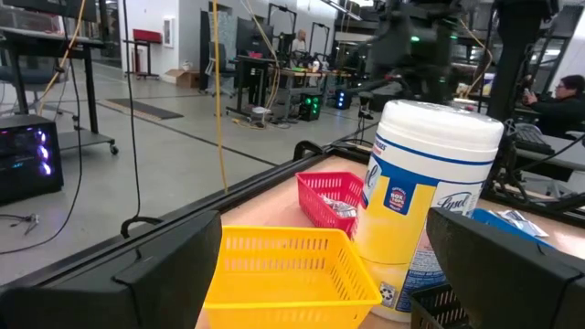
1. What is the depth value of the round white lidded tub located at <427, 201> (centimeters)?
25.7 centimeters.
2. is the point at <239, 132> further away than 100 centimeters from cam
Yes.
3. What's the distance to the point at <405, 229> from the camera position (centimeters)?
27.2 centimeters.
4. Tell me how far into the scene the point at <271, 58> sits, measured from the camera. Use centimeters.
376.4 centimeters.
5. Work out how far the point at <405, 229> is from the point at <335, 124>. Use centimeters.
374.3 centimeters.
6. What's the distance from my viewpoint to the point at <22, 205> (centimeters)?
158.3 centimeters.
